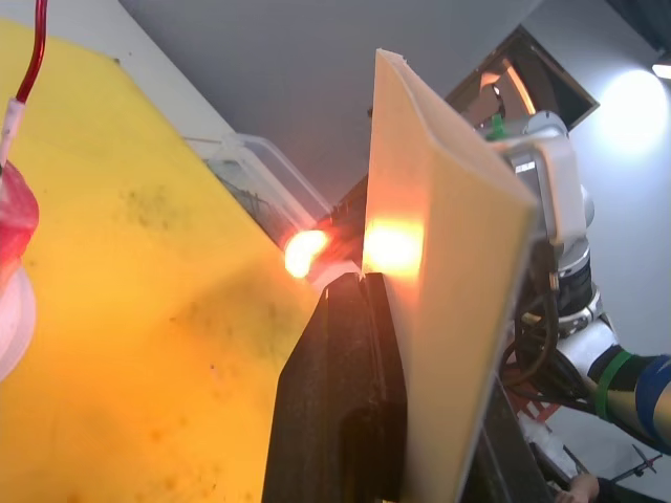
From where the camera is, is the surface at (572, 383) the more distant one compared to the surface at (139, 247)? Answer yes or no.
yes
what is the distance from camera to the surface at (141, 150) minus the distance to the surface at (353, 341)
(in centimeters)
about 32.0 cm
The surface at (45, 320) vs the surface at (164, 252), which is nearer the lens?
the surface at (45, 320)
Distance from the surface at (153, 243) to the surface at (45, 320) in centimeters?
about 11.0 cm
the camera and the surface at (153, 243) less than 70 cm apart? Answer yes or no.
yes
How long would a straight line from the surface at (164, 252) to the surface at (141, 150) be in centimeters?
about 13.4 cm
